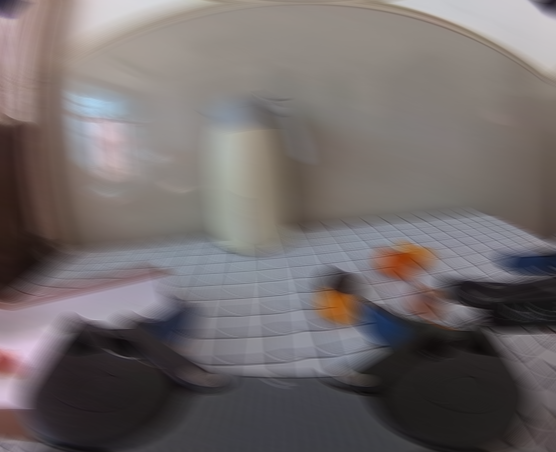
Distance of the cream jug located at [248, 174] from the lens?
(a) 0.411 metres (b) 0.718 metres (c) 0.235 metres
(a)
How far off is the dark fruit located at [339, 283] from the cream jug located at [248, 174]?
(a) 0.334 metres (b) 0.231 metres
(b)
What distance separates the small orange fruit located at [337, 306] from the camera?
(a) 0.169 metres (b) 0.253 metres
(b)
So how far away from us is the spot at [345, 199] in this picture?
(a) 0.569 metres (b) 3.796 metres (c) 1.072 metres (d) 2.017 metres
(a)
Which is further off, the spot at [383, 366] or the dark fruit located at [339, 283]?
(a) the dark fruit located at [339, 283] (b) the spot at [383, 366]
(a)
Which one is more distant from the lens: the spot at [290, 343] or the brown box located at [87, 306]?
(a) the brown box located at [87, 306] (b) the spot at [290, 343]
(a)
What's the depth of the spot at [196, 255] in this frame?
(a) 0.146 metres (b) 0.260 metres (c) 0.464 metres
(c)
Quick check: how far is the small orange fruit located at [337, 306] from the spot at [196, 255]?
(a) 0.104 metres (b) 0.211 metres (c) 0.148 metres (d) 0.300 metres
(d)
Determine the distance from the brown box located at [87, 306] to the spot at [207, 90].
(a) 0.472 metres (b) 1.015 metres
(a)
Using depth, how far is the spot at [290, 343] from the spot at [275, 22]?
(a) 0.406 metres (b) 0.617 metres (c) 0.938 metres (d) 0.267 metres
(b)
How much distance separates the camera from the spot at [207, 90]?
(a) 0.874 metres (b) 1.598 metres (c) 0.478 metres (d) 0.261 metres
(c)
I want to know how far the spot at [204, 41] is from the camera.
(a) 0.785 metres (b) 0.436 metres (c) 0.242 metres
(b)
